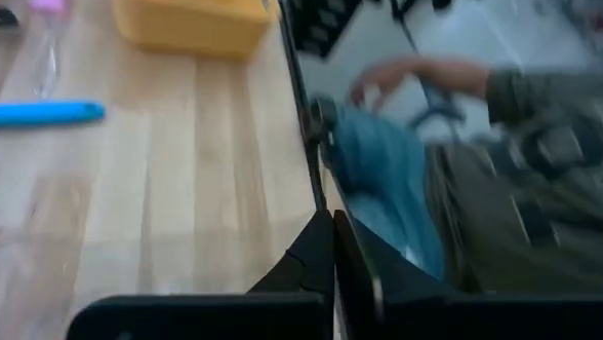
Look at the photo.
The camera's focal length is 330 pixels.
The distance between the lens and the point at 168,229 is 0.365 m.
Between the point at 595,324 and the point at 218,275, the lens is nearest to the point at 595,324.
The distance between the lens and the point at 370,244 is 0.079 m.
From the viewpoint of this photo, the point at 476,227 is 0.588 m away.
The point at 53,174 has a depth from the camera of 0.336 m.
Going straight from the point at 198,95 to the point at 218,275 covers 0.267 m.
